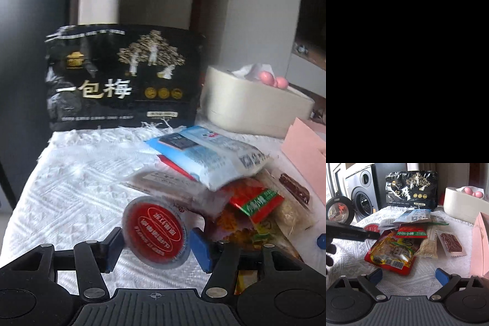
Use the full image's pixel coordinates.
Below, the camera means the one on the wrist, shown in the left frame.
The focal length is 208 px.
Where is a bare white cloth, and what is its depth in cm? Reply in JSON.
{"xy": [71, 200], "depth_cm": 18.6}
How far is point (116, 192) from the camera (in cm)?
20.0
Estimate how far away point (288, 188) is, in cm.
21.6
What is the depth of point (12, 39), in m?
0.358
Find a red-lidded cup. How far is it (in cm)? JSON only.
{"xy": [154, 231], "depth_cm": 13.1}
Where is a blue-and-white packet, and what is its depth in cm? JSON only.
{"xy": [206, 155], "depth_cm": 20.5}
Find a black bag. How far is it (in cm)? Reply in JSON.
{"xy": [124, 77], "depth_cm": 26.8}
